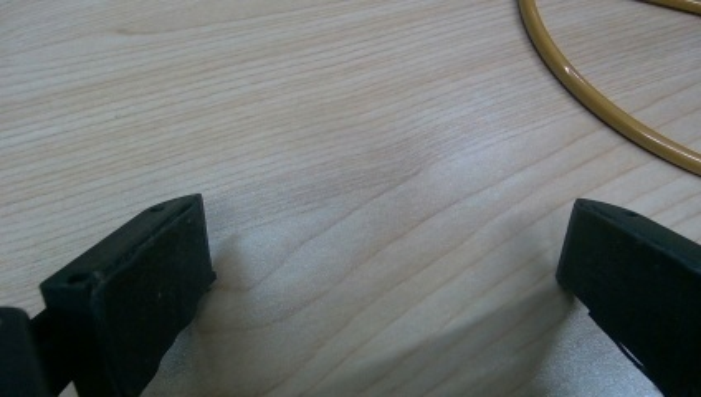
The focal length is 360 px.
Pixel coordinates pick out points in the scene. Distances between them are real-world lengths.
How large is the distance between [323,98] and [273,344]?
3.15 inches

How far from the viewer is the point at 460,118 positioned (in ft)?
0.399

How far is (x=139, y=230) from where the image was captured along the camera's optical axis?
67 mm

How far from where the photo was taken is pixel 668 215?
0.105m

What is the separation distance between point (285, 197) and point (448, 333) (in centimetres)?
6.0

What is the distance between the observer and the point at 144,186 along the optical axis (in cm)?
11.1

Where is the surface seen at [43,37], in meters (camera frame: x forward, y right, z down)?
(0.136, -0.117, -0.062)

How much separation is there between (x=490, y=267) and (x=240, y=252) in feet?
0.232

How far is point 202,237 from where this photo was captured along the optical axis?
82 mm

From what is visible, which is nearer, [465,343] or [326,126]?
[465,343]

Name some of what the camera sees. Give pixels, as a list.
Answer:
- wire stand [596,100]

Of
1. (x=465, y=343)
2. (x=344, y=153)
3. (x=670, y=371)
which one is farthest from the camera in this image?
(x=344, y=153)

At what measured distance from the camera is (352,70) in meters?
0.130

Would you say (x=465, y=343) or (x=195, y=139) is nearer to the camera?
(x=465, y=343)

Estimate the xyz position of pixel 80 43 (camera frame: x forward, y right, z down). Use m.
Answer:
(0.135, -0.103, -0.059)

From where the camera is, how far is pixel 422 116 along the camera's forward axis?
12.2 cm

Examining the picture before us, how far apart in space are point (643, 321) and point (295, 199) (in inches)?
3.39

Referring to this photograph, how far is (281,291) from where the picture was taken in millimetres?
98
